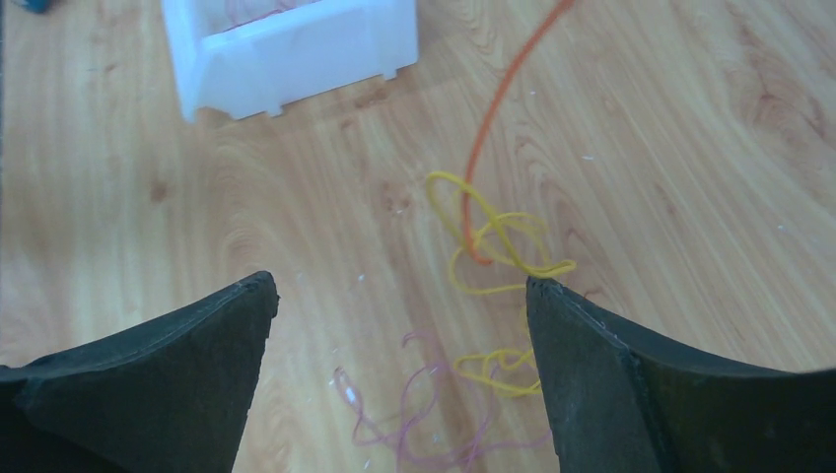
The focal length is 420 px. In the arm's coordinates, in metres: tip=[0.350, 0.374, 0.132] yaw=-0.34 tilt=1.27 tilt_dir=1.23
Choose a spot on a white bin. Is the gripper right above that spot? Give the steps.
White bin: pixel (259, 58)
Where the gripper would land: (409, 337)
Offset right in the image ≈ -0.090 m
Offset up in the image ≈ 0.158 m
Image right, in the arm's axes = (cos(yaw), sin(yaw)) = (cos(-0.34), sin(-0.34)) = (0.943, -0.333)
Image up, in the arm's axes = (-sin(yaw), cos(yaw)) = (0.333, 0.943)
Move = offset right * image right + offset up * image up = -0.090 * (0.943, -0.333) + 0.158 * (0.333, 0.943) = (-0.032, 0.179) m
Goal = tip + move = (0.350, 0.374) + (-0.032, 0.179) = (0.318, 0.553) m
Distance to move = sqrt((-0.032)^2 + 0.179^2) = 0.182 m
Lined up (within 0.02 m)? 0.182 >= 0.02, so no
